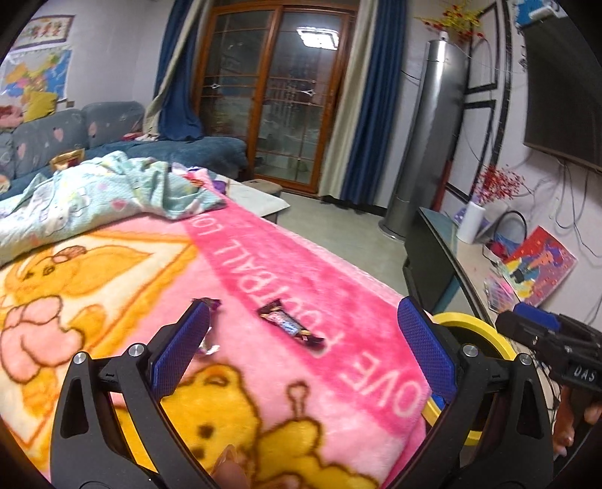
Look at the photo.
**Check whether the camera can see a candy bar wrapper.**
Yes

